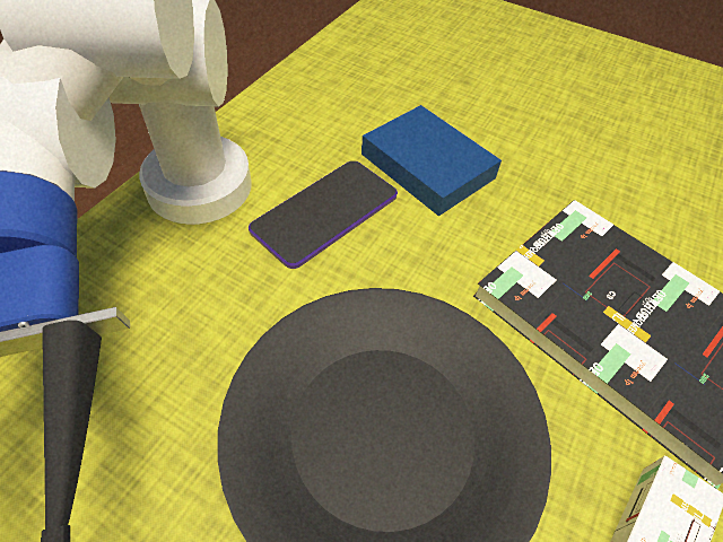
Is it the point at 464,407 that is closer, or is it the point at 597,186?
the point at 464,407

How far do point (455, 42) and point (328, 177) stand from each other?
0.364 metres

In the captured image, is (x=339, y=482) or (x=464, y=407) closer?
(x=339, y=482)

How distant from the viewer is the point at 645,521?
1.174 feet

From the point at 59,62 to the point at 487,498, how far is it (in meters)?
0.414

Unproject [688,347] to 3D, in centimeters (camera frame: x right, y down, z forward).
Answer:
(28.8, 6.7, 46.0)

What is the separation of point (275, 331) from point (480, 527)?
0.221 meters

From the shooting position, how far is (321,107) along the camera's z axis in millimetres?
680

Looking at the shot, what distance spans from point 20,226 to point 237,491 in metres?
0.224

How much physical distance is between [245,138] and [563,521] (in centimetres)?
51.8

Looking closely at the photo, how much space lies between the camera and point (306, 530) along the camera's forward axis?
36.9 centimetres

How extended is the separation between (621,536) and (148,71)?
452 mm

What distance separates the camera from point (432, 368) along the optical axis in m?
0.456

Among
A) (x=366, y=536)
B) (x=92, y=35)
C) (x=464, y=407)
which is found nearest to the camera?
(x=92, y=35)

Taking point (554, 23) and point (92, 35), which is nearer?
point (92, 35)

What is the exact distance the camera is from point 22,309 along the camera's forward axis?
28.1cm

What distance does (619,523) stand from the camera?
387 millimetres

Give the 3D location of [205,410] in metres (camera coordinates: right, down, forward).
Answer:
(-0.129, 0.115, 0.429)

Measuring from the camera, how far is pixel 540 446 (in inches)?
15.76

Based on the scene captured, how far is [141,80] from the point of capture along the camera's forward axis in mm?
414

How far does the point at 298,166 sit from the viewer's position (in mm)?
611

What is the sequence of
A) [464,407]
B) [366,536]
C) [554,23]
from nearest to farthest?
[366,536]
[464,407]
[554,23]

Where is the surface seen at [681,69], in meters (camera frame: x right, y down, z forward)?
(0.474, -0.299, 0.773)
